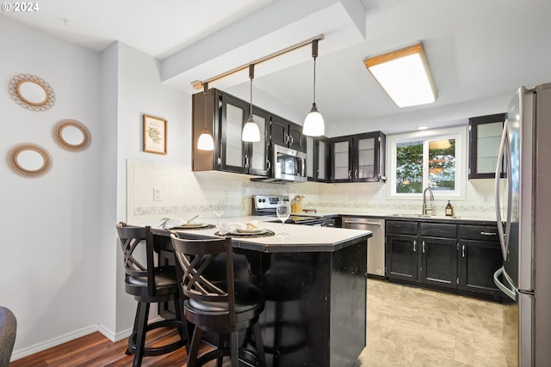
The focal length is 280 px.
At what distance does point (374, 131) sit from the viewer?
4.30m

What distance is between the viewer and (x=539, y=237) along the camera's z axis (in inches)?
56.7

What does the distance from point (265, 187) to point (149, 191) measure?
1790mm

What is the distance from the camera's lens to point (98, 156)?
2.38 meters

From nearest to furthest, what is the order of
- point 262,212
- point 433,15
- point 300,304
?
point 300,304 < point 433,15 < point 262,212

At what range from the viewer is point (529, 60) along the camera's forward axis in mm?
2510

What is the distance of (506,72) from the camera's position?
276 cm

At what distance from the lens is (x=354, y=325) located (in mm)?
1767

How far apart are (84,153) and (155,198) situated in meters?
0.66

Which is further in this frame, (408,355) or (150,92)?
(150,92)

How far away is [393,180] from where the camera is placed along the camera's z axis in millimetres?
4508

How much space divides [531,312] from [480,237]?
2.00m

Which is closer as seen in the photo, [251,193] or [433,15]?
[433,15]

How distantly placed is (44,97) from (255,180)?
2.29m

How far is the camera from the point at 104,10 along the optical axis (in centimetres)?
189

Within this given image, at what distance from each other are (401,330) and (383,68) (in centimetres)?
232

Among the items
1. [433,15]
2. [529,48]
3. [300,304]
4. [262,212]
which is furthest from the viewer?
[262,212]

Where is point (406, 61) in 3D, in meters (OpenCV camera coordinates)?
(1.13, -1.05, 2.36)

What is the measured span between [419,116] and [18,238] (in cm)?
461

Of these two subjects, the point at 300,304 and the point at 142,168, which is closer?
the point at 300,304

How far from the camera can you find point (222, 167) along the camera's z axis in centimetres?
277

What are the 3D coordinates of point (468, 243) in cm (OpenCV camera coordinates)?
(227, 71, 324)

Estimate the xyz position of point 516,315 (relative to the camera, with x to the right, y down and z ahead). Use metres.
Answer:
(1.33, 0.73, 1.52)
